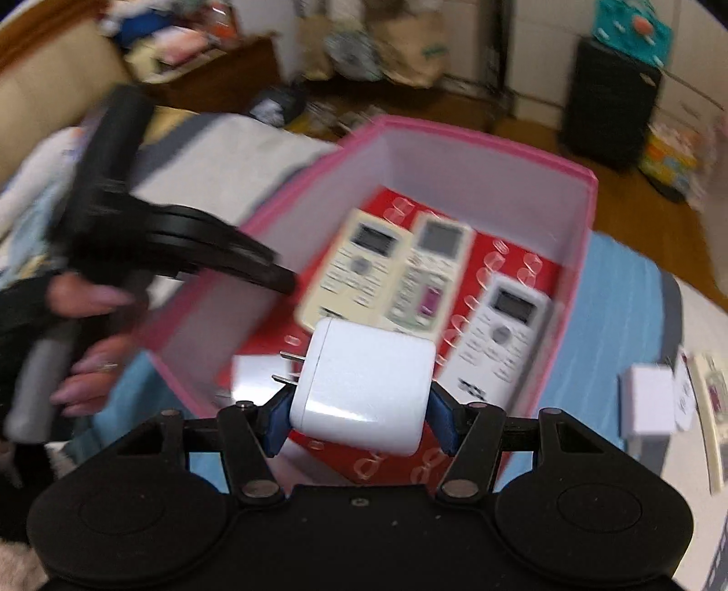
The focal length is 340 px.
Checking: how far is the small white box located at (646,400) from my camera right now in centimeters?
18.9 cm
If you measured from the camera, would the white plug charger located at (364,391) or the spot at pixel (189,179) be closer?
the white plug charger located at (364,391)
please estimate depth for the spot at pixel (280,214)
In centimeters, please.
26.8 cm
